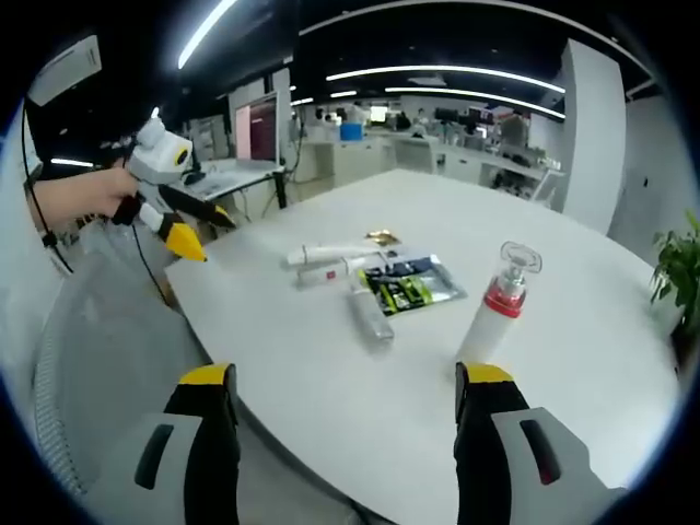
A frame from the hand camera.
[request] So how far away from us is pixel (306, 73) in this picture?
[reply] Roughly 3.99 m
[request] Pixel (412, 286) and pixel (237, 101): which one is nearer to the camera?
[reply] Pixel (412, 286)
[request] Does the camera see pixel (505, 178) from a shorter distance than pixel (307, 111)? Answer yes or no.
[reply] Yes
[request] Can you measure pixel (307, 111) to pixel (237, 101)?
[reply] Roughly 1.98 m
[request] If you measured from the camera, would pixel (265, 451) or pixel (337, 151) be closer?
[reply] Pixel (265, 451)
